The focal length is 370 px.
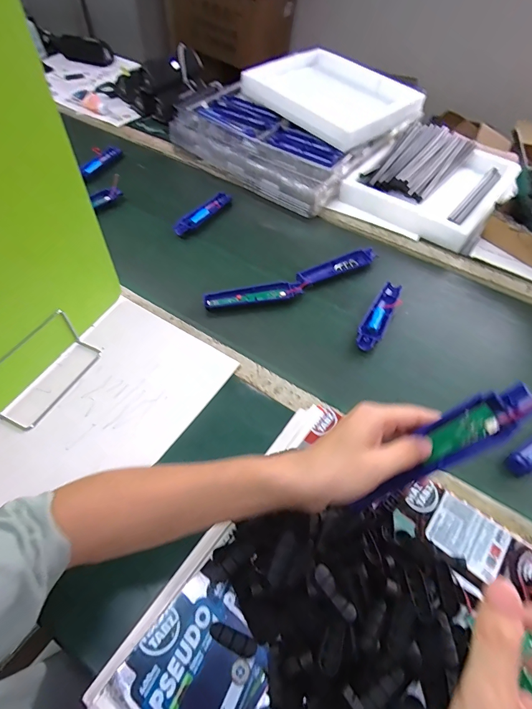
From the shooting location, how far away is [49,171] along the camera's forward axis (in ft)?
1.41

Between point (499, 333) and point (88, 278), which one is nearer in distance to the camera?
point (88, 278)

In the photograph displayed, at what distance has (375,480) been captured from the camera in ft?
0.97

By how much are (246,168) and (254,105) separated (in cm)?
23.9

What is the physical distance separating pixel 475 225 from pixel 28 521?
0.85 meters

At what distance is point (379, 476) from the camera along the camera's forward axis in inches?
11.66

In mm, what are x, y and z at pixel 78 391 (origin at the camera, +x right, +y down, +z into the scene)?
(-267, 53, 530)

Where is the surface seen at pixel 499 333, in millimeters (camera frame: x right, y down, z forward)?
(405, -36, 647)

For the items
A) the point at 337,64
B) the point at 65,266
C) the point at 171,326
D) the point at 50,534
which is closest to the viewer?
the point at 50,534

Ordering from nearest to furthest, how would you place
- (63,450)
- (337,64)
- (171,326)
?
(63,450) → (171,326) → (337,64)

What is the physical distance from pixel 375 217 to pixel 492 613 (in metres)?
0.75

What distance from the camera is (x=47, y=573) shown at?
11.80 inches

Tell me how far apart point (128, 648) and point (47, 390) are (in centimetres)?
33.8

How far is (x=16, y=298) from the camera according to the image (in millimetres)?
498

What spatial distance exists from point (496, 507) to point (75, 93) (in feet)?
4.78

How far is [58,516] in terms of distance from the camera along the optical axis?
1.018 ft

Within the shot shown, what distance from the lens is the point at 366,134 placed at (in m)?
0.84

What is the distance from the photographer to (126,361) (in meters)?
0.56

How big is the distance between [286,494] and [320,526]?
0.12m

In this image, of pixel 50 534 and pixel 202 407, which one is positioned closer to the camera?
pixel 50 534

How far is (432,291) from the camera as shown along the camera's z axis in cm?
69.7

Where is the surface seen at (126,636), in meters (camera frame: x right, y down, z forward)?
(-0.138, 0.280, 0.370)

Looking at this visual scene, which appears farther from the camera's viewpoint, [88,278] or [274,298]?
[274,298]
